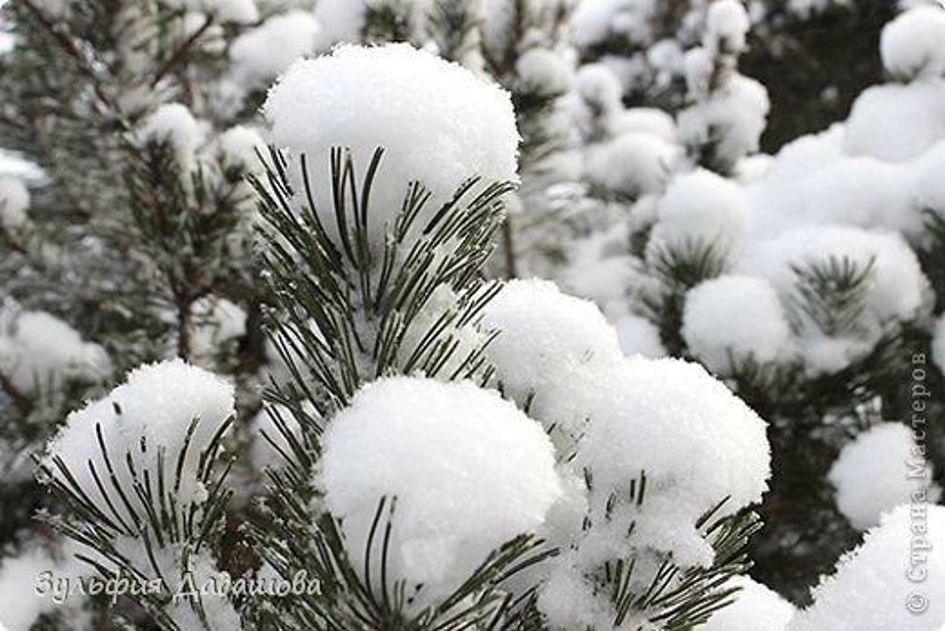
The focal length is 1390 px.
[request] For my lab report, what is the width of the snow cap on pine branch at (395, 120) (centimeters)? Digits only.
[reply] 8.5
